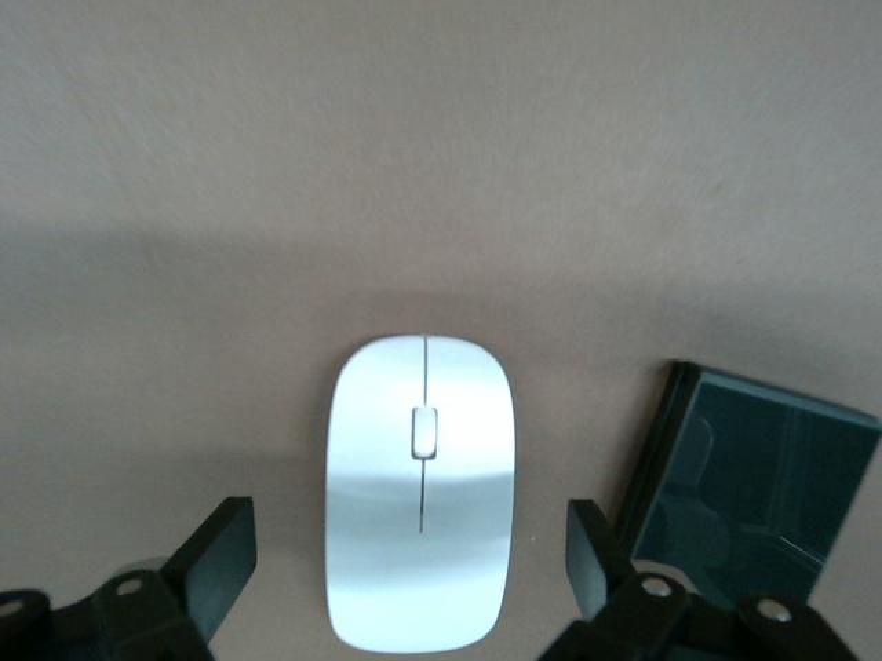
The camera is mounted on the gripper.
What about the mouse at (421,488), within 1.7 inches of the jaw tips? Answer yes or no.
yes
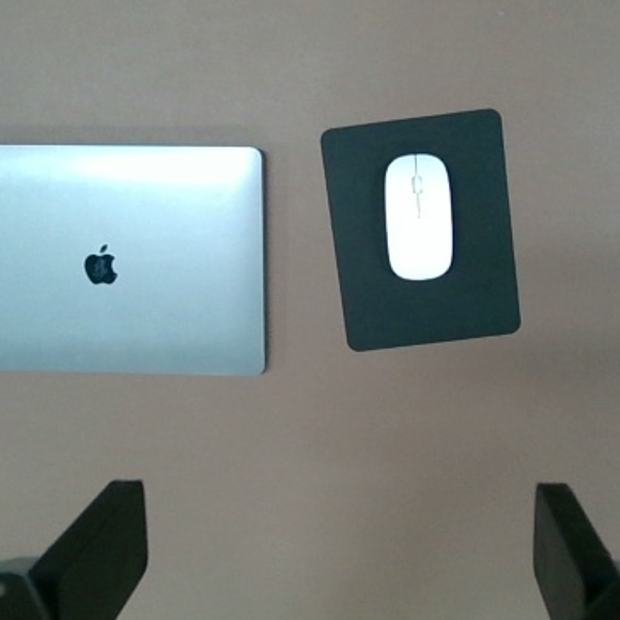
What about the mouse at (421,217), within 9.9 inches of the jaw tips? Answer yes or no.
no
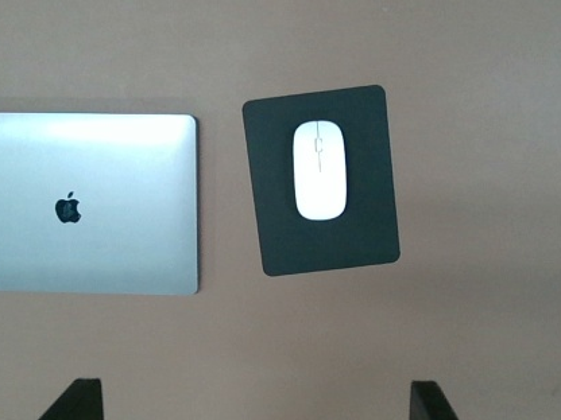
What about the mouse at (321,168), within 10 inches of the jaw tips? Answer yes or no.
no
